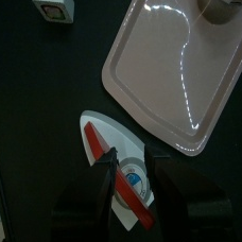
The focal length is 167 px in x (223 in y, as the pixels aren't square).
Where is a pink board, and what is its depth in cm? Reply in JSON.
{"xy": [175, 71], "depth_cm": 21.5}
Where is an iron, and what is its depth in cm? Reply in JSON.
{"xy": [121, 146], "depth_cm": 18.8}
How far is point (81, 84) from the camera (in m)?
0.22
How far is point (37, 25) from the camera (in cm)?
22.4
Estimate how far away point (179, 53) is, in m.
0.22
